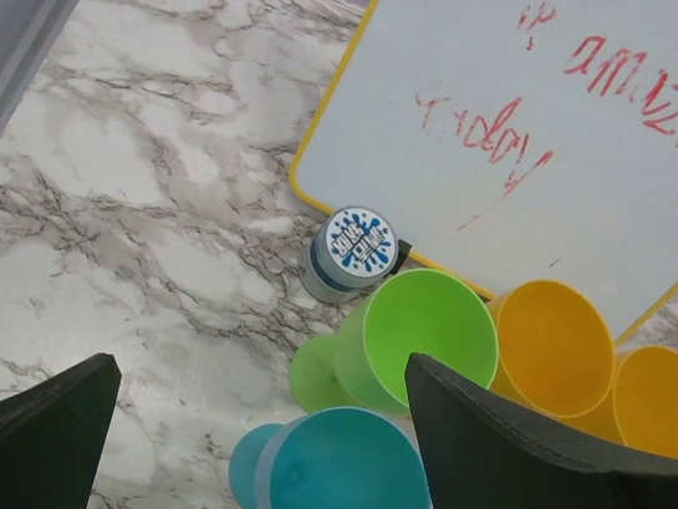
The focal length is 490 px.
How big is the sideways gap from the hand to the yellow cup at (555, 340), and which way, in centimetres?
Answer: Right by 19.2 centimetres
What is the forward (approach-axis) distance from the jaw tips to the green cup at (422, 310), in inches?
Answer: 4.6 inches
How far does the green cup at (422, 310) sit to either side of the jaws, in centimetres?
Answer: Right by 9.6 centimetres
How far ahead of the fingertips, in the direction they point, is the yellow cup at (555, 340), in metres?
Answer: 0.111 metres
